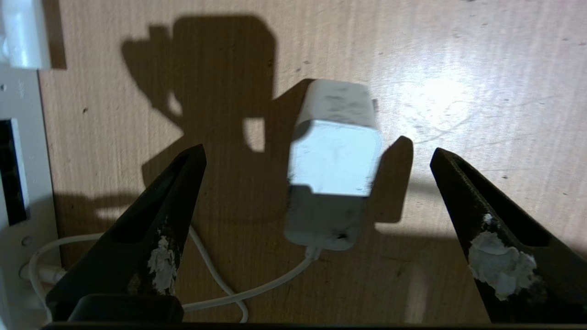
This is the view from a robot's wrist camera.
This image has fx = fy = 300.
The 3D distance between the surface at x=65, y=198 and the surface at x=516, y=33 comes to 26.9 cm.
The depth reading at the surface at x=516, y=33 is 14.6 cm.
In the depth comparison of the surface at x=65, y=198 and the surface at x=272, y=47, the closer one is the surface at x=272, y=47.
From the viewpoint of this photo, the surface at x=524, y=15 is 14.3 cm away.
